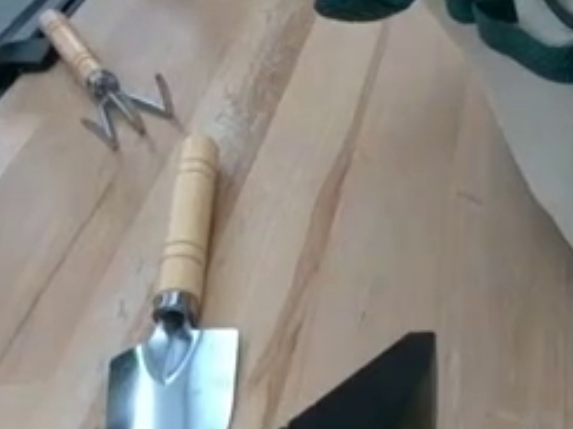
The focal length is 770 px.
### depth from camera for the point at column 354, row 152
about 33.9 cm

### Where along the depth axis is the point at column 36, row 260, counting from the camera?
about 35.9 cm

### From the camera's point of view, is the point at column 305, row 57 more than 31 cm away? Answer yes or no.
yes

